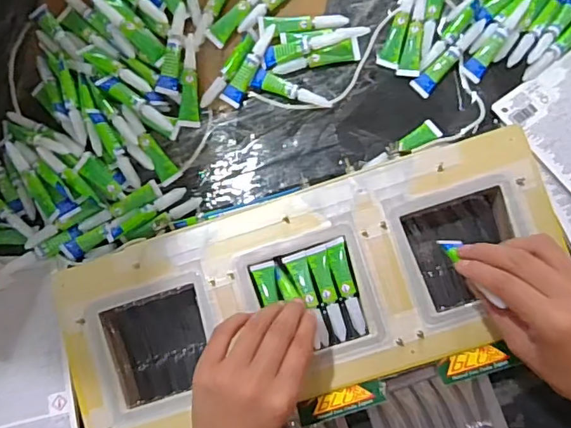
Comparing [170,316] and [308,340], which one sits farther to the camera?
[170,316]

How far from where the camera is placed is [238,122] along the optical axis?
494 mm

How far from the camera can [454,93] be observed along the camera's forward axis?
0.481 m

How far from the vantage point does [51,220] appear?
19.06 inches

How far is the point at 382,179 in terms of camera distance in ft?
1.436

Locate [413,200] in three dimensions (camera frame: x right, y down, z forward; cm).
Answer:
(10.8, -1.0, 42.9)

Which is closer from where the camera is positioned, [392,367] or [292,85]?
[392,367]

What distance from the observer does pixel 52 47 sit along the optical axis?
20.11 inches

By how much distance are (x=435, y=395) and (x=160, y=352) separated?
23.9cm

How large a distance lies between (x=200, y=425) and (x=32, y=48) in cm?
40.1

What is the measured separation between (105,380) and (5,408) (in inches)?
3.81

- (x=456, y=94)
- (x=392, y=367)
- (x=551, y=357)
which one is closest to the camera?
(x=551, y=357)

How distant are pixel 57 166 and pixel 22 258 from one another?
0.295ft

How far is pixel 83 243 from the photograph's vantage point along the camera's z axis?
48.3 cm

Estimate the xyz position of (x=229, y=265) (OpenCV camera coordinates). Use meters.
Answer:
(-0.047, 0.046, 0.434)

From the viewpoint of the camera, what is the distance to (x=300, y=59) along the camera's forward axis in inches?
19.28

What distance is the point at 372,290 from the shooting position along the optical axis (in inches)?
16.51

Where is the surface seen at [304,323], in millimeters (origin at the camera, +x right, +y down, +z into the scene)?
(14, 81, 370)

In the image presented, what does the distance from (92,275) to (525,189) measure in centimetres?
37.4

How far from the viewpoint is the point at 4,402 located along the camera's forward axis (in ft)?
1.437

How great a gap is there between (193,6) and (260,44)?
7.5cm

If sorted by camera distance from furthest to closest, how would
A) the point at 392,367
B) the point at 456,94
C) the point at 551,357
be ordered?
the point at 456,94, the point at 392,367, the point at 551,357
